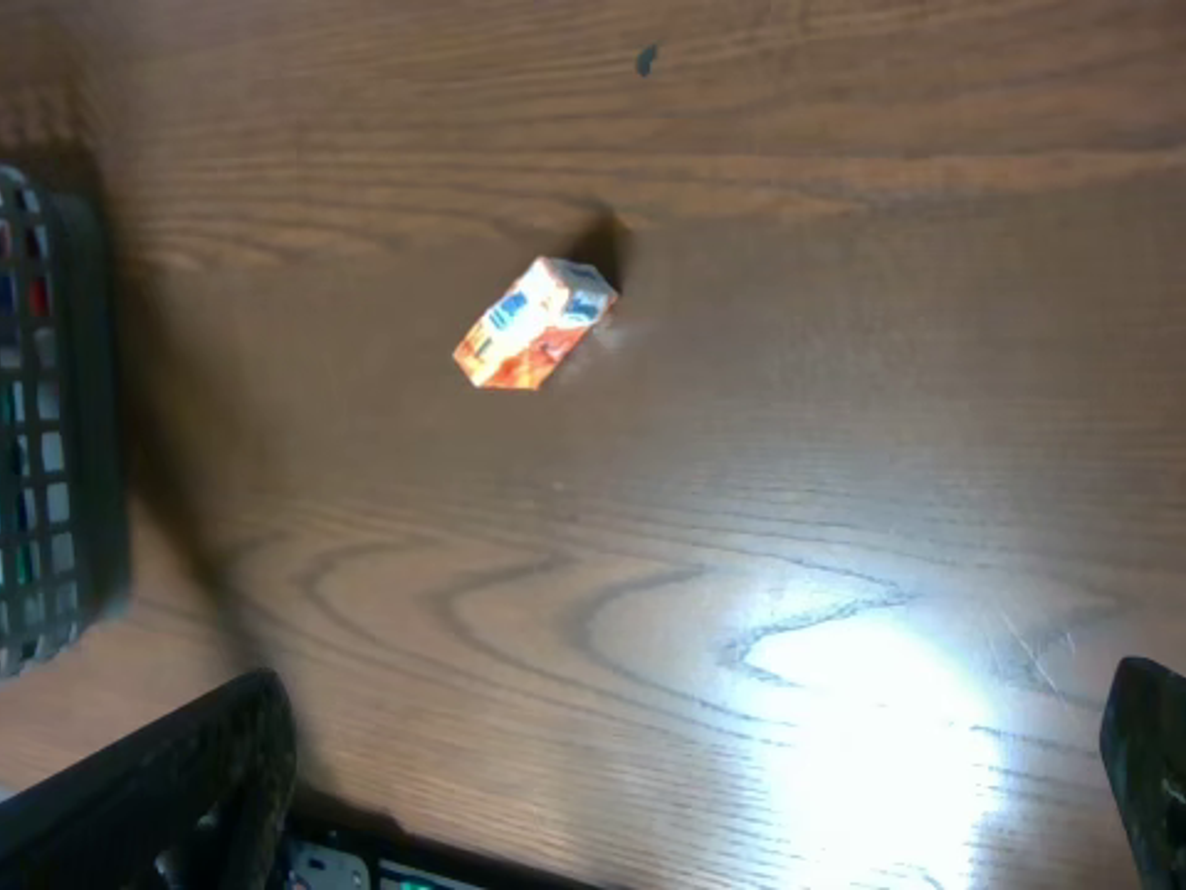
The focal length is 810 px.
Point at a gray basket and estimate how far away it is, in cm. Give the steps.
Pixel: (13, 520)
Edges: (13, 169), (13, 673)
Apparent size = 673 − 169 = 504 px
Real size ≈ 34.7 cm
Distance from the camera = focal length × real size ÷ apparent size = 810 × 34.7 ÷ 504 = 55.8 cm
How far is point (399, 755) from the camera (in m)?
0.53
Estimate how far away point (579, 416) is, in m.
0.45
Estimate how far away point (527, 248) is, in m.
0.45
